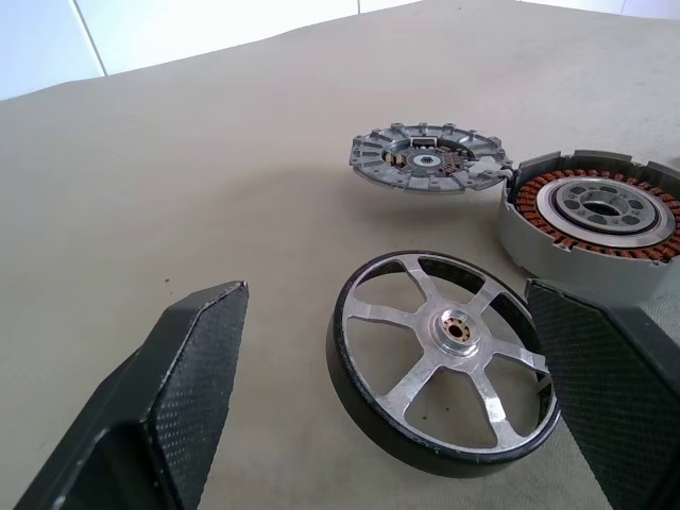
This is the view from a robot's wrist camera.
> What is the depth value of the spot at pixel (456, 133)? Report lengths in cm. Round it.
about 26 cm
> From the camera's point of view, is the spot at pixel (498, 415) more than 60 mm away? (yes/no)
yes
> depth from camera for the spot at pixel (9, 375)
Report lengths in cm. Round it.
about 17 cm
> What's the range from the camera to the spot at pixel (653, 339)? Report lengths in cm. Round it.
about 7 cm
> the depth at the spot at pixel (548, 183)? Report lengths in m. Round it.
about 0.22 m
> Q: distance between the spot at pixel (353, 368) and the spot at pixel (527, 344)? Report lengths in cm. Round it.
about 8 cm
